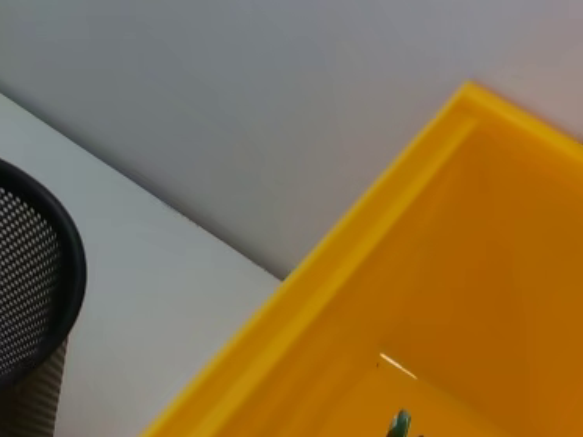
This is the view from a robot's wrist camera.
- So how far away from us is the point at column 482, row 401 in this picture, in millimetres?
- 347 millimetres.
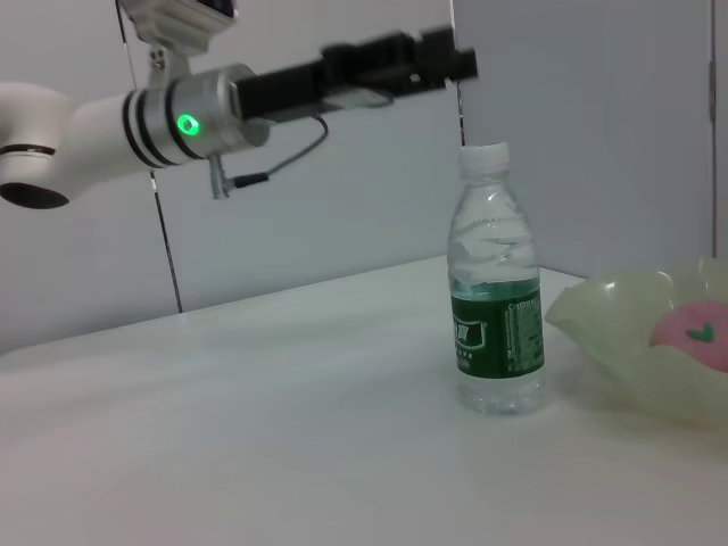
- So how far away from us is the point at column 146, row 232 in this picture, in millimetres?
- 792 millimetres.
